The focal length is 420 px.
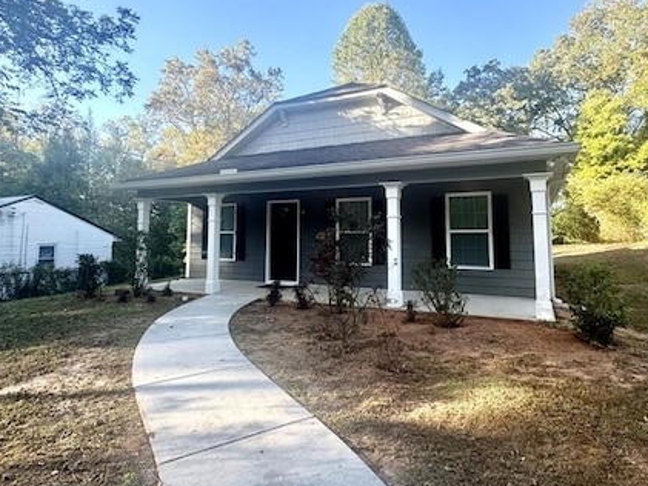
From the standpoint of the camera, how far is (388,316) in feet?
22.5

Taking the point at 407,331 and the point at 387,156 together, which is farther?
the point at 387,156

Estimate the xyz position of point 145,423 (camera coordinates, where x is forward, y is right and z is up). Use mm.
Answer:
(3461, -1338, -1347)

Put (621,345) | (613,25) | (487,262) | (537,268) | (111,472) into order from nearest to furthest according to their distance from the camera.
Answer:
(111,472) → (621,345) → (537,268) → (487,262) → (613,25)

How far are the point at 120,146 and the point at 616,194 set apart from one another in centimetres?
2663

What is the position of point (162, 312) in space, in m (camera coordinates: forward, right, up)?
(7.62, -2.74, -1.15)

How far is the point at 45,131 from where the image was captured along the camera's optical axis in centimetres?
886

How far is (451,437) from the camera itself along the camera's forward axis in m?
3.07

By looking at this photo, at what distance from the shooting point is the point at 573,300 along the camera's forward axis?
543cm

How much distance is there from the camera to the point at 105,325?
690 centimetres

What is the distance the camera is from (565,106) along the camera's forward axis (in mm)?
22029

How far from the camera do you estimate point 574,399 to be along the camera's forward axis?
11.9ft

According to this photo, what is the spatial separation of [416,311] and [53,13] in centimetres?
836

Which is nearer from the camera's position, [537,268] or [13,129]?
[537,268]

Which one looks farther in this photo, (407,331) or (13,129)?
(13,129)

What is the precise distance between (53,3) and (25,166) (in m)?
14.4

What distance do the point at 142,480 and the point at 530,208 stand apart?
23.9ft

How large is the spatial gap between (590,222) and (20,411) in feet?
61.7

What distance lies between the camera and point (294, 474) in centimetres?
263

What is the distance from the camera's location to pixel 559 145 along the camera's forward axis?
5675 millimetres

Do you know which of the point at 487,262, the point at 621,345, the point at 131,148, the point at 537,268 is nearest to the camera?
the point at 621,345

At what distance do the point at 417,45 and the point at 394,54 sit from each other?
1789 mm

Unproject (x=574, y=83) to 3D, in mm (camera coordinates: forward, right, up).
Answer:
(21487, 13732, 8724)
